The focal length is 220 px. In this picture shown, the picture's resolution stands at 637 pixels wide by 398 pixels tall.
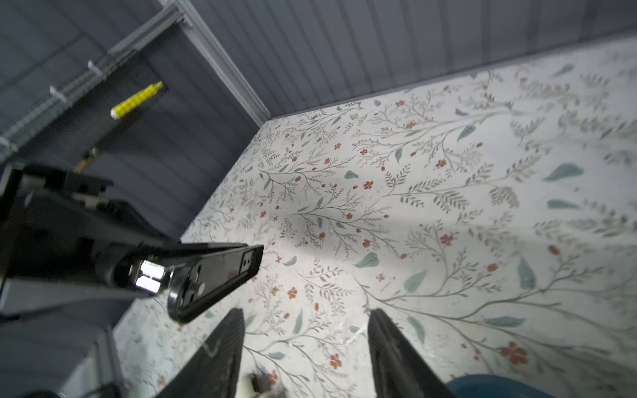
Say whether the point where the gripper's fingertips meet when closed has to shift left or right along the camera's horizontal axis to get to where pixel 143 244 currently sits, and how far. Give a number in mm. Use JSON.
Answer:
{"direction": "left", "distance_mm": 109}

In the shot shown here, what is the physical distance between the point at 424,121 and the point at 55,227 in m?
0.461

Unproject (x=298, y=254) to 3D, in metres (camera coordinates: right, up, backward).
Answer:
(-0.014, -0.095, -0.370)

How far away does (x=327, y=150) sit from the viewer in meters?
0.498

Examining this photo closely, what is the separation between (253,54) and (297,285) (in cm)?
62.4

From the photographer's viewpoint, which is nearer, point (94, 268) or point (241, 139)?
point (94, 268)

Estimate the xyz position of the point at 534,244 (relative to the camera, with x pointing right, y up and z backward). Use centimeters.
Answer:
(22.2, -4.6, -21.6)

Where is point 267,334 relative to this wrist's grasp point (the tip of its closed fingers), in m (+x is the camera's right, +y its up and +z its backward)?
(-0.054, -0.137, -0.222)

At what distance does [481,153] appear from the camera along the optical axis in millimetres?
299

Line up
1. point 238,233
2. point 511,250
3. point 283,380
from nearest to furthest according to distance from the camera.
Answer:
point 511,250 < point 283,380 < point 238,233

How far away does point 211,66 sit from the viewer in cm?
72.2

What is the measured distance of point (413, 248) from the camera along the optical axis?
275mm

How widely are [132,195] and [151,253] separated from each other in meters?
0.568

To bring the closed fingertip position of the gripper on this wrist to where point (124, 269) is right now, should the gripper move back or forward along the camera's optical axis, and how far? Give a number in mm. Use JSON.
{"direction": "forward", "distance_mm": 46}

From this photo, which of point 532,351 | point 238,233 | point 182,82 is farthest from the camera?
point 182,82

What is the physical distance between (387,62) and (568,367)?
51.2 cm

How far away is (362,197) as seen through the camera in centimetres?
36.7

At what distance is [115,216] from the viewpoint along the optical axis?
0.184 m

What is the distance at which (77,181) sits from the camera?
0.171m

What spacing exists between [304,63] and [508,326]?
62.3cm

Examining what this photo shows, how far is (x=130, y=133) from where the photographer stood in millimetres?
583

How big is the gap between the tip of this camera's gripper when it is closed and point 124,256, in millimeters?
124

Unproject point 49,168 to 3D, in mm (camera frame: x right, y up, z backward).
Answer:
(-182, 17, -158)

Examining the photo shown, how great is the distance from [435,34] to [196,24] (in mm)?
639

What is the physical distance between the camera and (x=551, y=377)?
0.551 ft

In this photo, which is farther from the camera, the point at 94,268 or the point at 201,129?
the point at 201,129

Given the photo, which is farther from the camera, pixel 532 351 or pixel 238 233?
pixel 238 233
